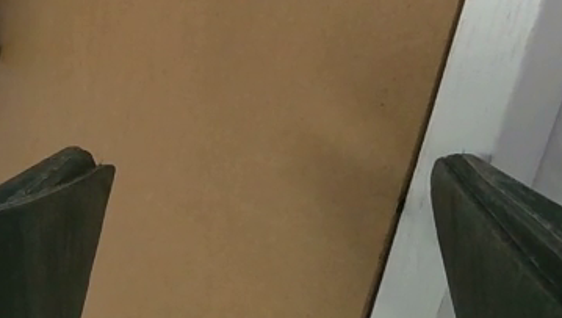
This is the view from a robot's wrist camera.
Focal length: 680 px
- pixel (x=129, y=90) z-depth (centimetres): 26.6
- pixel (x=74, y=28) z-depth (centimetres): 29.5
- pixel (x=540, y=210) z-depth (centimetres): 10.6
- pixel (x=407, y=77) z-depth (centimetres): 16.3
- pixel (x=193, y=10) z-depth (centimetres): 22.7
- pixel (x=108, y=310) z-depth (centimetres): 29.8
